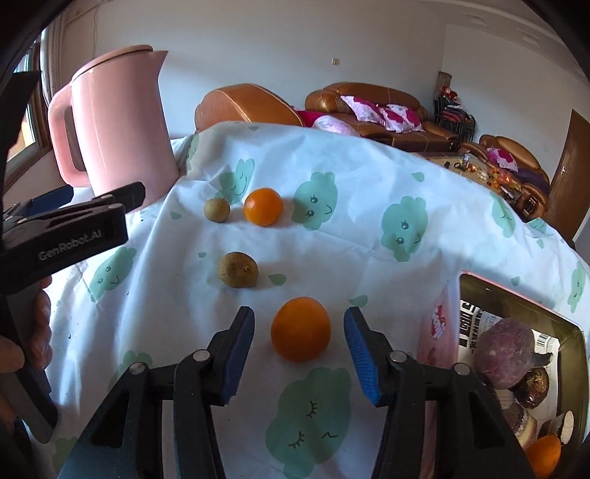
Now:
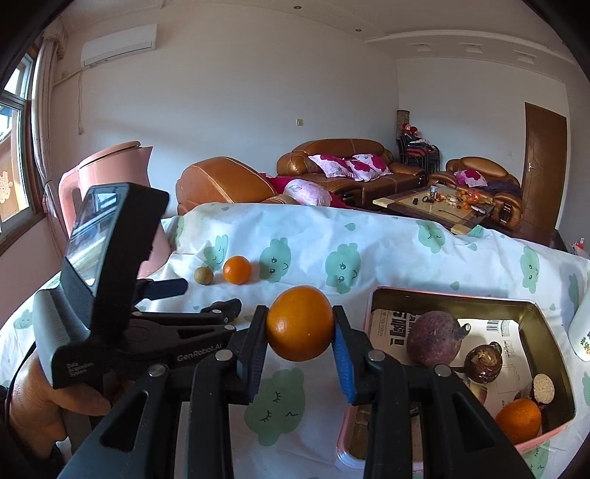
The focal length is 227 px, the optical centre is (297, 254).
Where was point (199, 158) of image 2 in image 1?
[223, 85]
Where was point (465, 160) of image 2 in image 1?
[500, 139]
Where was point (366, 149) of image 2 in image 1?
[402, 101]
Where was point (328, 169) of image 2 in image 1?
[359, 112]
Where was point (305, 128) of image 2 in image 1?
[340, 68]
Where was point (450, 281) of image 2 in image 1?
[513, 274]
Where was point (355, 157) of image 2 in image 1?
[389, 106]
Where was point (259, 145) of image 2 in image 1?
[290, 78]
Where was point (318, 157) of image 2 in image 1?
[351, 98]
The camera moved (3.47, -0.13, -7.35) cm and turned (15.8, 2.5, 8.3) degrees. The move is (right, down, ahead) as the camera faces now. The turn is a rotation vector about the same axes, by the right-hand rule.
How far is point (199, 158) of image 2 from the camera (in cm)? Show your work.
Match in image 1: (223, 85)
Lens distortion: too large to triangulate
Depth: about 202.7 cm
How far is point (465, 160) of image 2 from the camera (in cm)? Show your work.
Match in image 1: (500, 139)
Lens distortion: too large to triangulate
Depth: about 276.5 cm
